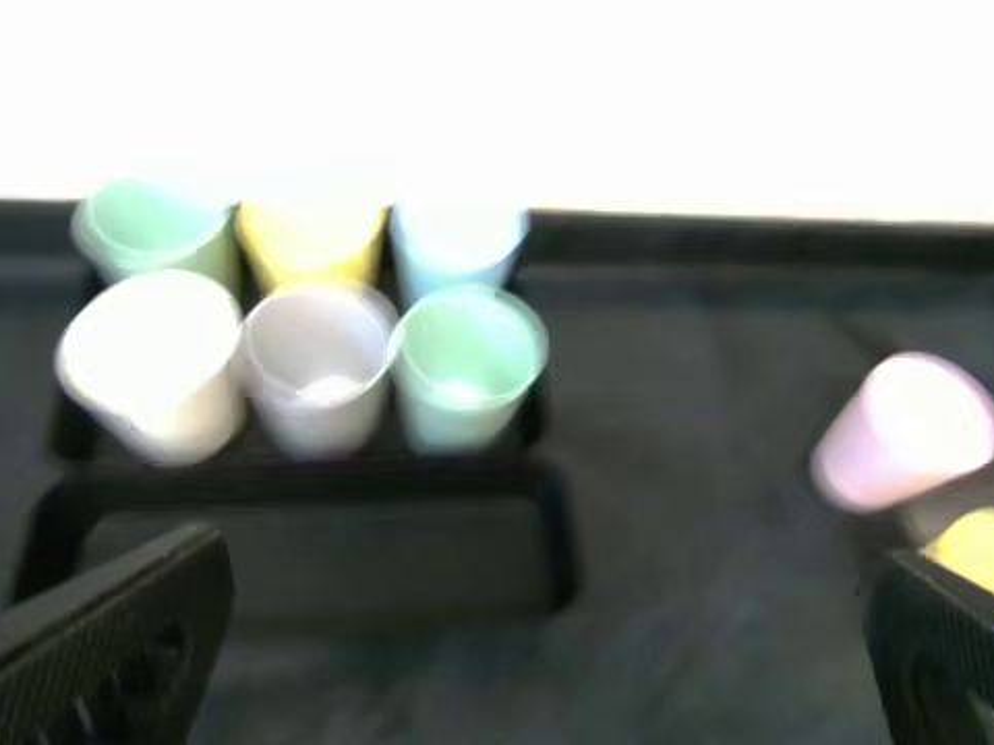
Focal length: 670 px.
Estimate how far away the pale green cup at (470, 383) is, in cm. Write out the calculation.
Real size ≈ 9.0 cm
Opposite edges: (470, 286), (470, 450)
Size in the image = 450 - 286 = 164 px
Distance from the camera = focal length × real size / size in the image = 670 × 9.0 / 164 = 36.8 cm
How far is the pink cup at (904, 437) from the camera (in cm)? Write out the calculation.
Real size ≈ 7.6 cm
Opposite edges: (875, 369), (926, 490)
Size in the image = √((926 - 875)² + (490 - 369)²) = 131 px
Distance from the camera = focal length × real size / size in the image = 670 × 7.6 / 131 = 38.9 cm
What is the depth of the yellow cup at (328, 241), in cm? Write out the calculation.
Real size ≈ 7.5 cm
Opposite edges: (246, 246), (382, 239)
Size in the image = √((382 - 246)² + (246 - 239)²) = 136 px
Distance from the camera = focal length × real size / size in the image = 670 × 7.5 / 136 = 36.9 cm
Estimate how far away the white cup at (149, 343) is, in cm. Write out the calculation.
Real size ≈ 9.4 cm
Opposite edges: (97, 296), (239, 426)
Size in the image = √((239 - 97)² + (426 - 296)²) = 193 px
Distance from the camera = focal length × real size / size in the image = 670 × 9.4 / 193 = 32.6 cm
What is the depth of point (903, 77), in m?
0.414
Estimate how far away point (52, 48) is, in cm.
33.3
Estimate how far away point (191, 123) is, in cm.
37.5
